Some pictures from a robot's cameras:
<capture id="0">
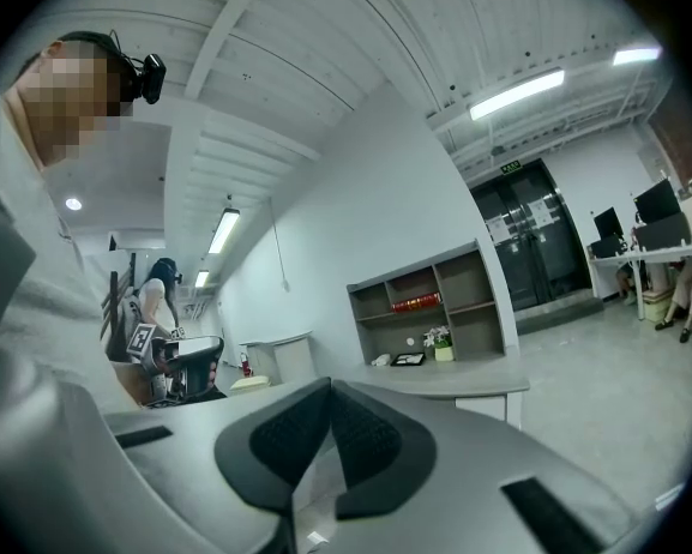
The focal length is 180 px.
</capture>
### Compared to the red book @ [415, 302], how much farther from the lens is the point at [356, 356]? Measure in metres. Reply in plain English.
From the viewpoint, the point at [356, 356] is farther than the red book @ [415, 302] by approximately 0.46 m.

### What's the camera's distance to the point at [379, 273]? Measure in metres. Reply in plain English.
The distance from the camera to the point at [379, 273] comes out to 1.31 m.

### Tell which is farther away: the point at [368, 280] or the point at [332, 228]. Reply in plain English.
As for the point at [368, 280] and the point at [332, 228], the farther away is the point at [332, 228].

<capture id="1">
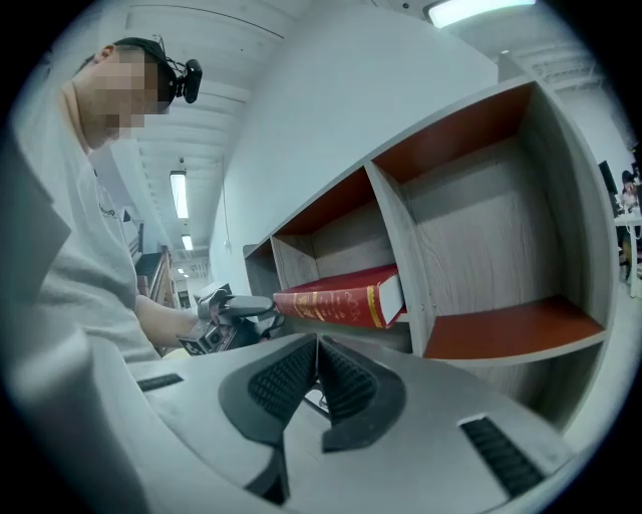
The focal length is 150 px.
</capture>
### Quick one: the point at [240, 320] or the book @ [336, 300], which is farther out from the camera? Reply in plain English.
Looking at the book @ [336, 300] and the point at [240, 320], the one further back is the point at [240, 320].

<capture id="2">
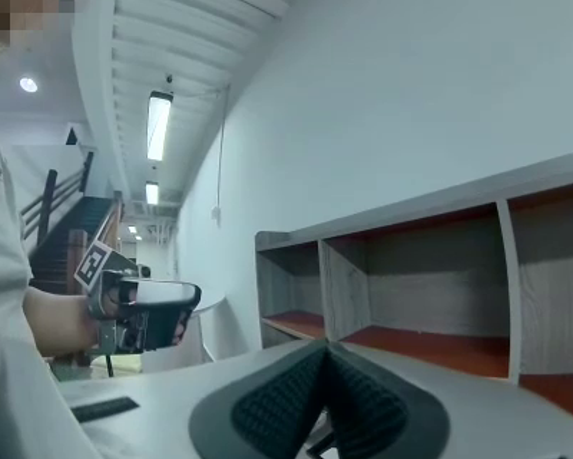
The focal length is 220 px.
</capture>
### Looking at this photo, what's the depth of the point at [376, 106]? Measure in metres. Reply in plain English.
The depth of the point at [376, 106] is 0.43 m.

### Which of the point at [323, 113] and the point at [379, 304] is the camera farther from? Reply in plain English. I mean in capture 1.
Checking the point at [323, 113] against the point at [379, 304], the farther from the camera turns out to be the point at [323, 113].

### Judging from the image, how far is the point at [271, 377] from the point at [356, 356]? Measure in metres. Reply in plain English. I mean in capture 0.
Taking depth into account, the point at [271, 377] and the point at [356, 356] are 0.81 m apart.

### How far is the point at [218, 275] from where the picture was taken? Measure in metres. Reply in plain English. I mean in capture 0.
The depth of the point at [218, 275] is 3.84 m.

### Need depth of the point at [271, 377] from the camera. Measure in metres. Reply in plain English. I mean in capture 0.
The point at [271, 377] appears at a camera distance of 1.44 m.

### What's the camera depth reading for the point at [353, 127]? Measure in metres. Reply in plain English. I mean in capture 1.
The camera is separated from the point at [353, 127] by 0.33 m.

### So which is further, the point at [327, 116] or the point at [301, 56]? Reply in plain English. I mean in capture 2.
Seen from the camera, of the point at [327, 116] and the point at [301, 56] the further one is the point at [301, 56].

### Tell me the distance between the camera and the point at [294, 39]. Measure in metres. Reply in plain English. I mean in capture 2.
The picture puts the point at [294, 39] at a depth of 0.82 m.

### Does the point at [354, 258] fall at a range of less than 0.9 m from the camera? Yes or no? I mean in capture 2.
Yes

